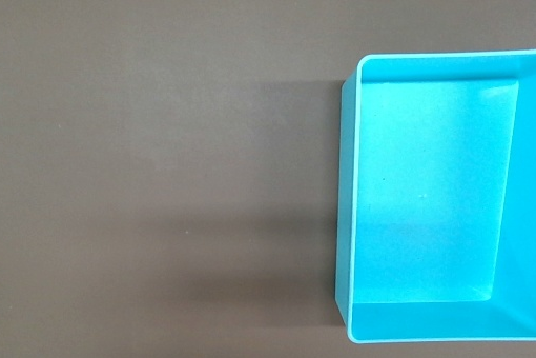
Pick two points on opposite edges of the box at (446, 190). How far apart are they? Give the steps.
True size ≈ 32.0 cm
Edge pixels: (446, 54), (446, 340)
Size in the image = 340 - 54 = 286 px
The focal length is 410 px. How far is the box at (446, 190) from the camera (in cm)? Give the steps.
Distance = focal length · true size / size in the image = 410 · 32.0 / 286 = 45.9 cm
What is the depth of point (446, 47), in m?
0.508
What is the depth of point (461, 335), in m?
0.478
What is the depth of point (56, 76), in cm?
52.3
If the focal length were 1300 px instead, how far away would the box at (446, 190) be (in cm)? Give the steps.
Distance = focal length · true size / size in the image = 1300 · 32.0 / 286 = 145.5 cm
